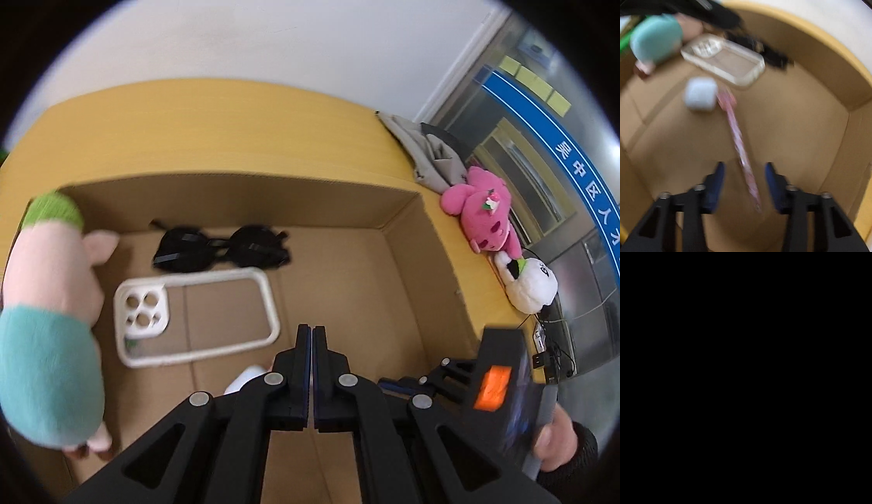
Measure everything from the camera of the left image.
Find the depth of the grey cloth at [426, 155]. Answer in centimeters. I'd say 52.7 centimeters.
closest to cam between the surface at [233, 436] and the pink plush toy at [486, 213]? Pretty sure it's the surface at [233, 436].
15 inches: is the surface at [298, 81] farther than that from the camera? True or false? True.
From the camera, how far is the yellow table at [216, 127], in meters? Close to 0.338 meters.
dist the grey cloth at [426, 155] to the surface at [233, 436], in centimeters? 66.9 centimeters or so.
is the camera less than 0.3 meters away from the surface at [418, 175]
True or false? False.
